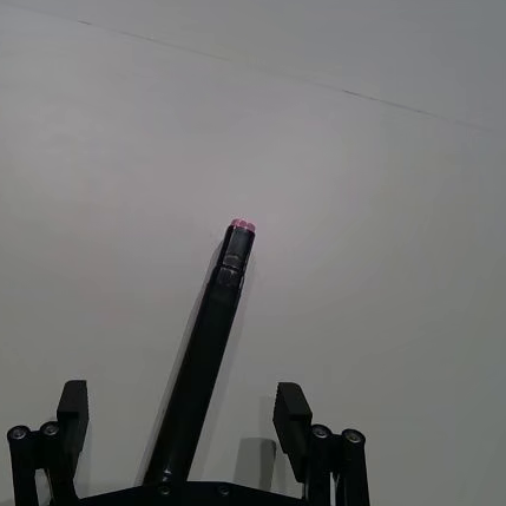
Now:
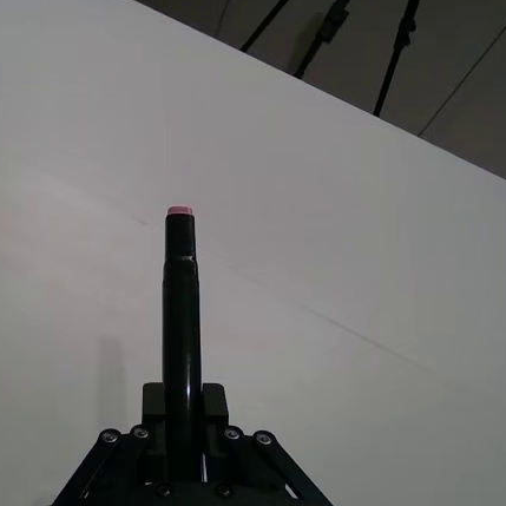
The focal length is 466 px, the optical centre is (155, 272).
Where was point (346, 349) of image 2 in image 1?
[386, 132]
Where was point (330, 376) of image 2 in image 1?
[370, 169]
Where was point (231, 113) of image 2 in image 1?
out of view
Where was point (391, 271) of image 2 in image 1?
[437, 20]
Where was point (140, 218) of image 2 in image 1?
[86, 19]
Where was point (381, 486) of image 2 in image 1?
[448, 287]
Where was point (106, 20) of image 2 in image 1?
out of view
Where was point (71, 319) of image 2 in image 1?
[21, 165]
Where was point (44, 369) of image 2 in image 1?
[1, 234]
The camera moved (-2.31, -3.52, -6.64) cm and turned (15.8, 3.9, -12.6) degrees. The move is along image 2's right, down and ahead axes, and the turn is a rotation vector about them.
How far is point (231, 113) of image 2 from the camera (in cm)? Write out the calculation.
Same point in image 1: out of view, so can't triangulate
Depth ≈ 48.3 cm
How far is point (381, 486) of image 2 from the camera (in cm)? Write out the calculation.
Same point in image 1: (448, 287)
Lens distortion: small
Without the rotation = (448, 287) rotated by (-15.8, -3.9, 12.6) degrees = (398, 480)
Parallax in x = 398 − 381 = 17 px
Pixels from centre = 398 − 155 = 243 px
Depth = (focal length × move right − pixels from centre × move ahead) / parallax = (466 × (-2.31) − 243 × (-6.64)) / 17 = (-1076.46 − (-1613.52)) / 17 = 537.06 / 17 = 31.6 cm
